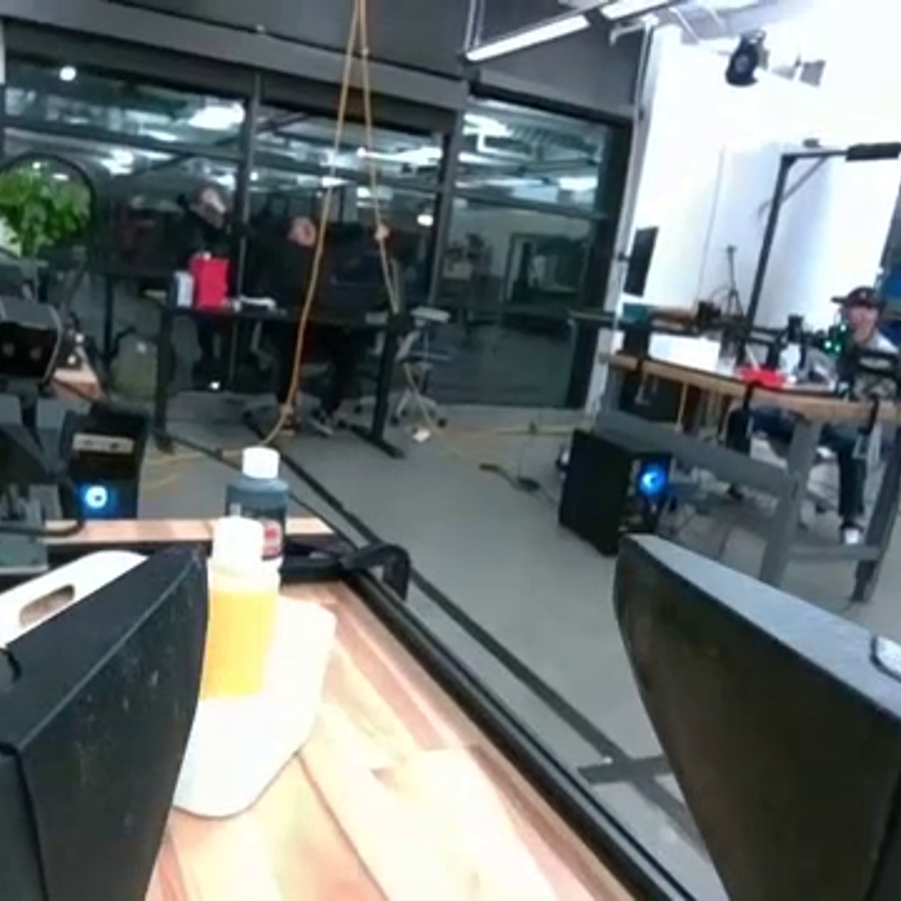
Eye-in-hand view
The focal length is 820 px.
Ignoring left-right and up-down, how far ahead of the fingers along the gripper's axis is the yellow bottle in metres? 0.289 meters.
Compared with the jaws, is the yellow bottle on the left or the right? Left.
